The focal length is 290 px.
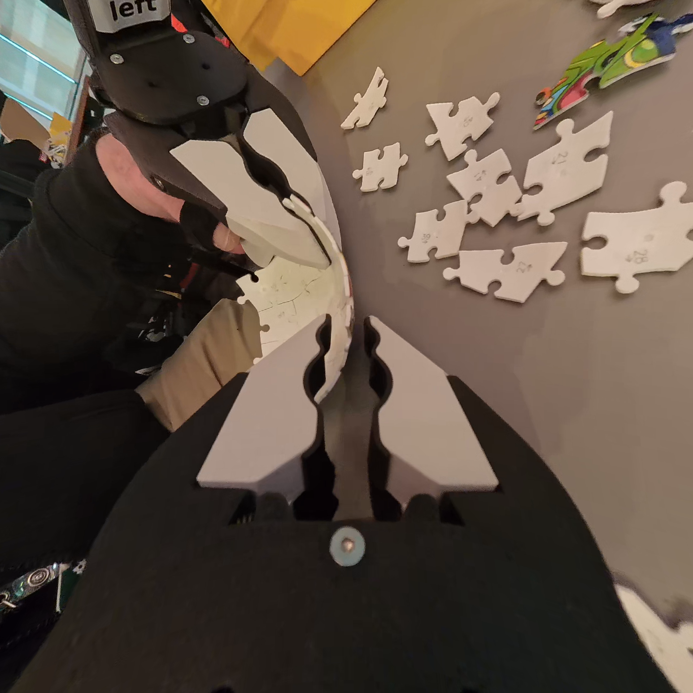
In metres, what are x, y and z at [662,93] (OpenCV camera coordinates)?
(0.110, -0.088, 0.101)

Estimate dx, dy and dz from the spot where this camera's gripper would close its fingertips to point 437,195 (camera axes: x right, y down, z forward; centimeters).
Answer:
(4.7, -6.4, 0.1)

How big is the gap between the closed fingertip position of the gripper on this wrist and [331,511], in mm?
108

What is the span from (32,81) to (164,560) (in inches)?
241.03

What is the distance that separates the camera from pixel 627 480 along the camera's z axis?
0.091 metres

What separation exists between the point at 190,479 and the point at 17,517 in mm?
227

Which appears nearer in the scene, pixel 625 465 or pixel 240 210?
pixel 625 465

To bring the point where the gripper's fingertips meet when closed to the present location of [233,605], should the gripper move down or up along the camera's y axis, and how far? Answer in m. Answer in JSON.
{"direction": "down", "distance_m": 0.053}

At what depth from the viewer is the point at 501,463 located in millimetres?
68

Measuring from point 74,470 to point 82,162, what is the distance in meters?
0.224

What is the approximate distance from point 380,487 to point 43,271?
32.9 centimetres

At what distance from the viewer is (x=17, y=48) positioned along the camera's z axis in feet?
11.085

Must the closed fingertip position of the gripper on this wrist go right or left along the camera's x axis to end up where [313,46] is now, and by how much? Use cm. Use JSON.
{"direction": "left", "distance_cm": 2.8}

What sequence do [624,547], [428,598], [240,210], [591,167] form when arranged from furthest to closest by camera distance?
[240,210]
[591,167]
[624,547]
[428,598]

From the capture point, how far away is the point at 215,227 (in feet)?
0.548

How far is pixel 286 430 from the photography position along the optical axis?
0.075 metres

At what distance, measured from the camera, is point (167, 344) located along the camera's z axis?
1.710m

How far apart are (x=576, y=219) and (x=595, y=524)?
0.108 meters

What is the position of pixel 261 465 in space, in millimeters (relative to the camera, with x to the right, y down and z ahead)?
(-19, 27, 67)

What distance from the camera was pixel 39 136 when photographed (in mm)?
1857

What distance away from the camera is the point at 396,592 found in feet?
0.146

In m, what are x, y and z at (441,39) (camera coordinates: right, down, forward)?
(0.055, -0.177, 0.168)

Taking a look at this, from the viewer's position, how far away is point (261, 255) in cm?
18.4

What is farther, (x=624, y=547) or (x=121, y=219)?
(x=121, y=219)

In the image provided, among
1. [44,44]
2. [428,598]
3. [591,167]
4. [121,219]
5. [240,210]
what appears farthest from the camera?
[44,44]

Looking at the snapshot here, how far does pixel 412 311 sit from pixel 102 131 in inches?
9.35

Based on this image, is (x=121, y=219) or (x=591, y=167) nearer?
(x=591, y=167)
